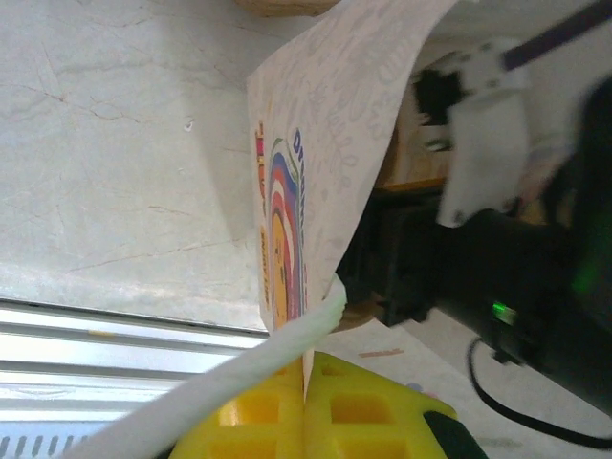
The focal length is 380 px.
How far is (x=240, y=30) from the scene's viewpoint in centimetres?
30.6

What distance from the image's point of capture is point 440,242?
0.176 m

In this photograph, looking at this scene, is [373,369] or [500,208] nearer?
[500,208]

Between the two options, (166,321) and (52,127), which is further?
(166,321)

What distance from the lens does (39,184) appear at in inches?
10.53

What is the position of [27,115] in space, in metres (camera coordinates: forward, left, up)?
(0.257, 0.189, 0.080)

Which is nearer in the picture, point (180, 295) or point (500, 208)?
point (500, 208)

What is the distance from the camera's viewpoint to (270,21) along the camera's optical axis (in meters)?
0.314

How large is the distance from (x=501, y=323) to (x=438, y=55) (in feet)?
0.384

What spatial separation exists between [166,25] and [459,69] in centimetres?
22.7

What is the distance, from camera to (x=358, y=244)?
0.181 metres

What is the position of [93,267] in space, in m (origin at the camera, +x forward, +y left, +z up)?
(0.293, 0.163, -0.029)

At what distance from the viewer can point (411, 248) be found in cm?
16.8

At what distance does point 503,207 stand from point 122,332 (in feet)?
0.972

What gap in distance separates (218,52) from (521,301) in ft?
0.913

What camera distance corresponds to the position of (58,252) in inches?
11.06

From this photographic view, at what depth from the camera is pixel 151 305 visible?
31.8 cm
